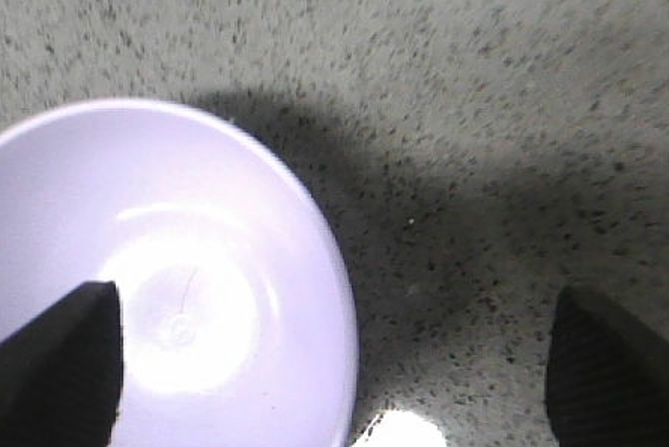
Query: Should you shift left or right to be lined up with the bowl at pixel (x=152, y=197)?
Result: left
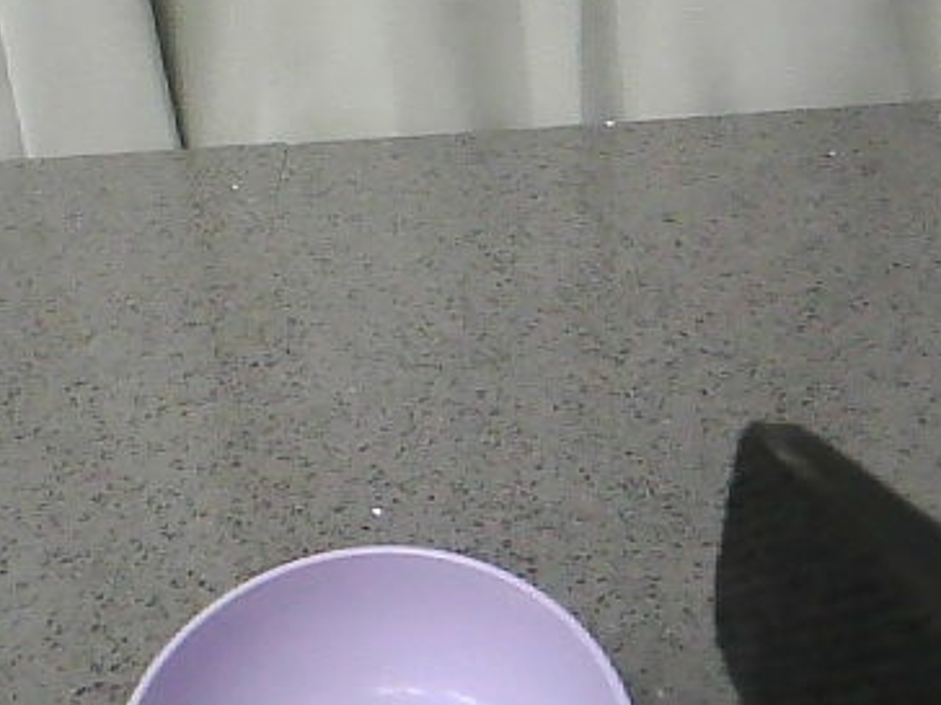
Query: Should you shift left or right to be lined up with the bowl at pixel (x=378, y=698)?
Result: right
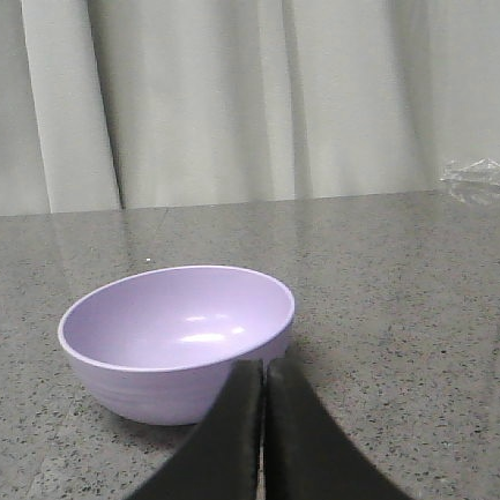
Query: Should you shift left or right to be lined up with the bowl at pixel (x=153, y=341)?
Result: left
